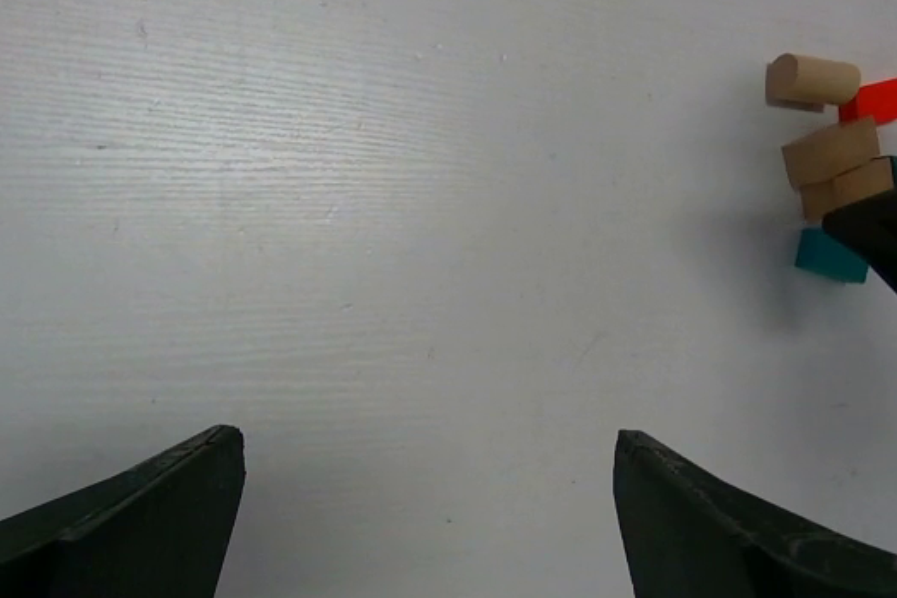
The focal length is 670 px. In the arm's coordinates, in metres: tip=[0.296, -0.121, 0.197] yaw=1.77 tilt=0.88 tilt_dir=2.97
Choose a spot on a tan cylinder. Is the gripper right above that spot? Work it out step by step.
Tan cylinder: pixel (807, 79)
Spot straight below the gripper: (285, 372)
Offset right in the picture ≈ 0.292 m
Offset up in the picture ≈ 0.160 m
Picture right, in the arm's axes = (cos(yaw), sin(yaw)) = (cos(1.77), sin(1.77)) = (-0.198, 0.980)
Picture up, in the arm's axes = (-sin(yaw), cos(yaw)) = (-0.980, -0.198)
Move = offset right · picture right + offset up · picture up = 0.292 · (-0.198, 0.980) + 0.160 · (-0.980, -0.198) = (-0.215, 0.254) m
Goal = tip + move = (0.296, -0.121) + (-0.215, 0.254) = (0.081, 0.133) m
Length of the move = √((-0.215)² + 0.254²) = 0.333 m
Lined up (within 0.02 m)? 0.333 ≥ 0.02, so no
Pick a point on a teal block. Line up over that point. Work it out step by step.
Teal block: pixel (822, 254)
Spot straight below the gripper: (285, 372)
Offset right in the picture ≈ 0.326 m
Offset up in the picture ≈ 0.064 m
Picture right, in the arm's axes = (cos(yaw), sin(yaw)) = (cos(1.77), sin(1.77)) = (-0.198, 0.980)
Picture up, in the arm's axes = (-sin(yaw), cos(yaw)) = (-0.980, -0.198)
Move = offset right · picture right + offset up · picture up = 0.326 · (-0.198, 0.980) + 0.064 · (-0.980, -0.198) = (-0.127, 0.307) m
Goal = tip + move = (0.296, -0.121) + (-0.127, 0.307) = (0.169, 0.186) m
Length of the move = √((-0.127)² + 0.307²) = 0.332 m
Already lined up (within 0.02 m)? 0.332 ≥ 0.02, so no
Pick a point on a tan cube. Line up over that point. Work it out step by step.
Tan cube: pixel (836, 148)
Spot straight below the gripper: (285, 372)
Offset right in the picture ≈ 0.316 m
Offset up in the picture ≈ 0.125 m
Picture right, in the arm's axes = (cos(yaw), sin(yaw)) = (cos(1.77), sin(1.77)) = (-0.198, 0.980)
Picture up, in the arm's axes = (-sin(yaw), cos(yaw)) = (-0.980, -0.198)
Move = offset right · picture right + offset up · picture up = 0.316 · (-0.198, 0.980) + 0.125 · (-0.980, -0.198) = (-0.185, 0.285) m
Goal = tip + move = (0.296, -0.121) + (-0.185, 0.285) = (0.111, 0.164) m
Length of the move = √((-0.185)² + 0.285²) = 0.340 m
Already lined up (within 0.02 m)? 0.340 ≥ 0.02, so no
